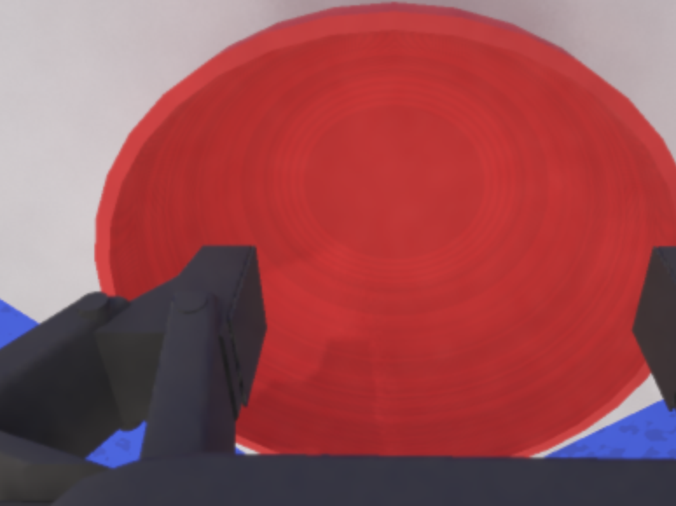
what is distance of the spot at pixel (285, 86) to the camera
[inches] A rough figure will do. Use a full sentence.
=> The camera sees the spot at pixel (285, 86) at a depth of 6 inches.
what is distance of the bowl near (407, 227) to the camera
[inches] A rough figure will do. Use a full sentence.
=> The camera sees the bowl near (407, 227) at a depth of 7 inches.
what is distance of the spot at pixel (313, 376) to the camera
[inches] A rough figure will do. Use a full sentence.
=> The camera sees the spot at pixel (313, 376) at a depth of 7 inches.
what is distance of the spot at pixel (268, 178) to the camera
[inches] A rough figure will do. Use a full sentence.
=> The camera sees the spot at pixel (268, 178) at a depth of 7 inches.
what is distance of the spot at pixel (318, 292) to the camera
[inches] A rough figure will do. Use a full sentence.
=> The camera sees the spot at pixel (318, 292) at a depth of 7 inches.
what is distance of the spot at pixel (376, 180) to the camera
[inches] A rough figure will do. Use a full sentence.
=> The camera sees the spot at pixel (376, 180) at a depth of 7 inches.
